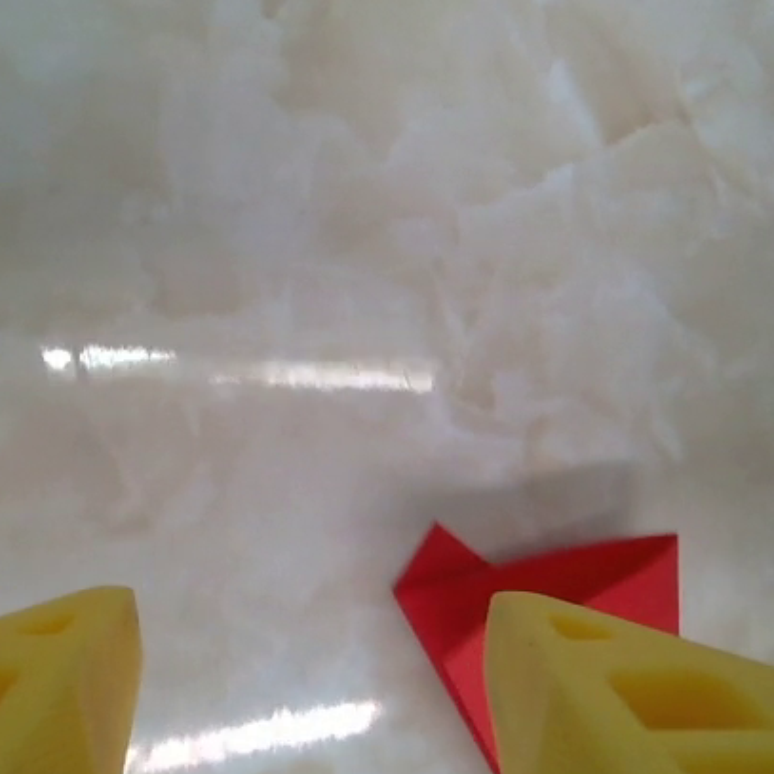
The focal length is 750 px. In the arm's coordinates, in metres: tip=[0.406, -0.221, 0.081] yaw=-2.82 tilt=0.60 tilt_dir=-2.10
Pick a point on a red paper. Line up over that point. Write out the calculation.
Red paper: at (622, 579)
Spot straight below the gripper: (167, 500)
Gap right in the image ~ 0.090 m
Gap up in the image ~ -0.020 m
Image right, in the arm's axes = (cos(yaw), sin(yaw)) = (cos(-2.82), sin(-2.82)) = (-0.949, -0.316)
Image up, in the arm's axes = (-sin(yaw), cos(yaw)) = (0.316, -0.949)
Move = gap right * image right + gap up * image up = 0.090 * (-0.949, -0.316) + (-0.020) * (0.316, -0.949) = (-0.092, -0.009) m
Target = tip + move = (0.406, -0.221) + (-0.092, -0.009) = (0.314, -0.230) m
Distance to move = sqrt((-0.092)**2 + (-0.009)**2) = 0.092 m
Lined up before the move (within 0.02 m)? 0.092 >= 0.02, so no
